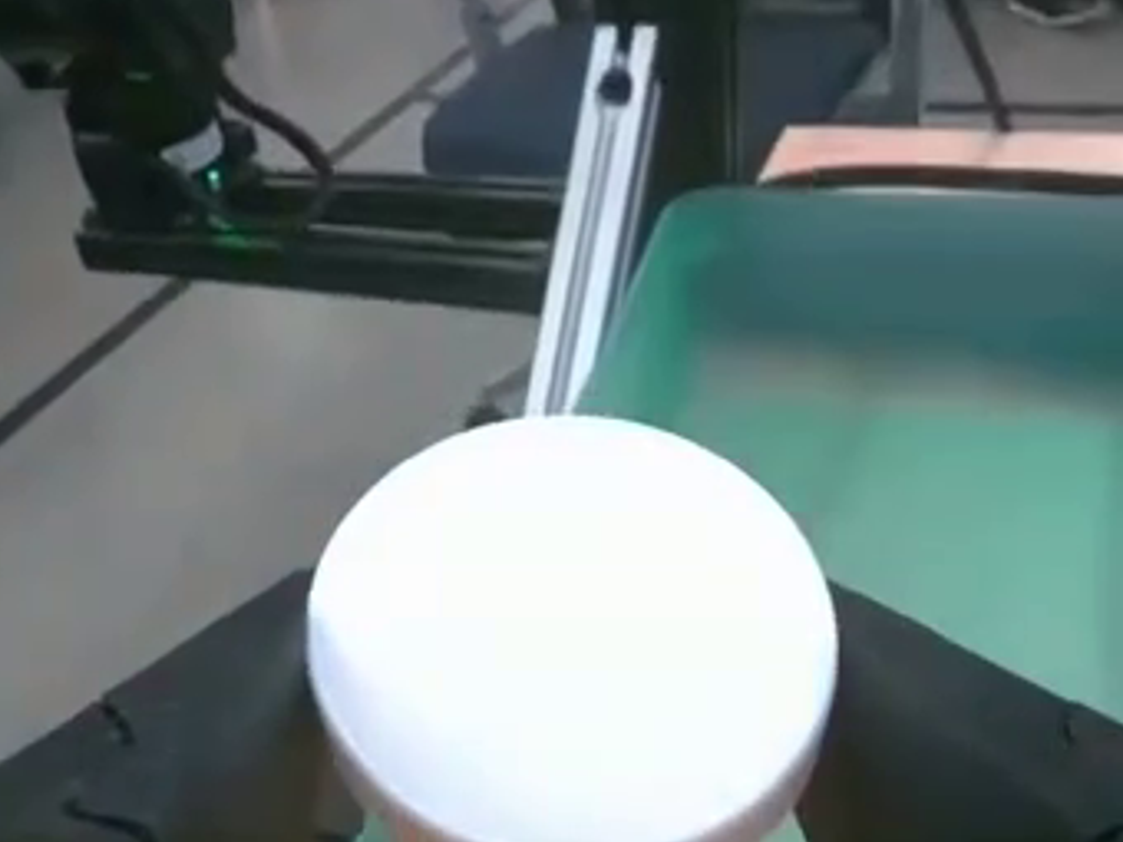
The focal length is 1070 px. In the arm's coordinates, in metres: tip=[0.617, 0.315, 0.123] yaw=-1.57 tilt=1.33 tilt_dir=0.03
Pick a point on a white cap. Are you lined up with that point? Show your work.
White cap: pixel (573, 635)
Spot straight below the gripper: (549, 605)
Offset right in the picture ≈ 0.002 m
Offset up in the picture ≈ -0.019 m
Picture right, in the arm's axes = (cos(yaw), sin(yaw)) = (cos(-1.57), sin(-1.57)) = (0.001, -1.000)
Picture up, in the arm's axes = (-sin(yaw), cos(yaw)) = (1.000, 0.001)
Move = offset right * picture right + offset up * picture up = 0.002 * (0.001, -1.000) + (-0.019) * (1.000, 0.001) = (-0.019, -0.002) m
New position = tip + move = (0.617, 0.315) + (-0.019, -0.002) = (0.598, 0.313) m
Length of the move = sqrt((-0.019)^2 + (-0.002)^2) = 0.019 m
Lined up (within 0.02 m)? 0.019 < 0.02, so yes
